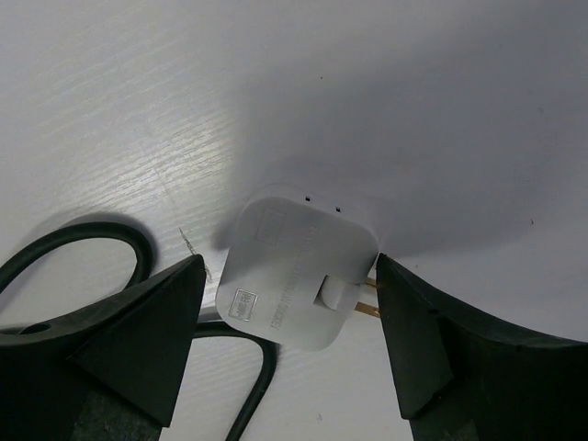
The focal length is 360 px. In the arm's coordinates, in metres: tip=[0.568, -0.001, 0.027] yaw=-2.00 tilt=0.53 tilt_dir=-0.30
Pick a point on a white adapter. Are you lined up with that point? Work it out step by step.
White adapter: pixel (303, 252)
Going straight down, the gripper lands at: (288, 263)
Error right in the picture ≈ 0.007 m
Error up in the picture ≈ 0.009 m
Picture right, in the arm's axes = (cos(yaw), sin(yaw)) = (cos(-2.00), sin(-2.00)) = (-0.416, -0.909)
Picture up, in the arm's axes = (-sin(yaw), cos(yaw)) = (0.909, -0.416)
Move = error right × picture right + error up × picture up = 0.007 × (-0.416, -0.909) + 0.009 × (0.909, -0.416) = (0.005, -0.010) m
New position = tip + move = (0.568, -0.001) + (0.005, -0.010) = (0.573, -0.011) m
Distance to move = √(0.005² + (-0.010)²) = 0.011 m
Lined up (within 0.02 m)? 0.011 < 0.02, so yes
